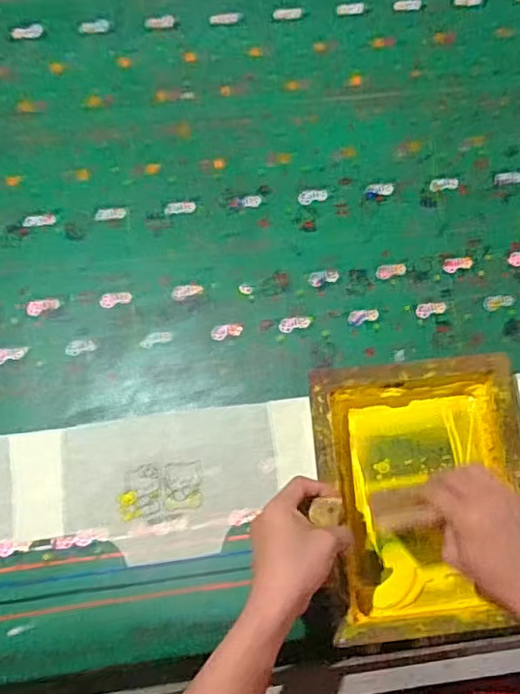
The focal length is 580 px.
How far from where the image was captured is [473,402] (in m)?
0.587

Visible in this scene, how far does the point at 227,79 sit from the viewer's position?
789 mm

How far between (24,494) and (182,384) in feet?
0.627

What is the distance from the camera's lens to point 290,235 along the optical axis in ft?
2.282

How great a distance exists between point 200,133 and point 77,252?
0.656ft

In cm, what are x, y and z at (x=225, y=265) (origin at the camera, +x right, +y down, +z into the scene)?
(-3.0, -8.0, 69.3)

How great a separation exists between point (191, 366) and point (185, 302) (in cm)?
7.4

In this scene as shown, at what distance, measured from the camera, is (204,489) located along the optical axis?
1.972ft

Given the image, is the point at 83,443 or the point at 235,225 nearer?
the point at 83,443

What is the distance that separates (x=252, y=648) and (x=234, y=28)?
2.403 feet

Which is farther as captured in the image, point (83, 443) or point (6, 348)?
point (6, 348)

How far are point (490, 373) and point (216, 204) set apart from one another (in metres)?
0.368

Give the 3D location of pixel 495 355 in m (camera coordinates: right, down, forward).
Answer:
(0.245, 0.011, 0.575)

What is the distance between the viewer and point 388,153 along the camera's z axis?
720 mm

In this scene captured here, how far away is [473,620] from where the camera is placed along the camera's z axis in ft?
1.553

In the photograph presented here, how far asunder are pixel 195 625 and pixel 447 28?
2.495 feet

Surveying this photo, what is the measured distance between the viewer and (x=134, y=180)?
2.466 ft

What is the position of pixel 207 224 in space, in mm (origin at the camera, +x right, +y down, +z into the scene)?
(-49, -128, 721)

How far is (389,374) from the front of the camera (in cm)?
57.9

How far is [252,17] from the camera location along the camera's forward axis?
32.55 inches

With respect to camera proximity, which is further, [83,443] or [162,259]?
[162,259]
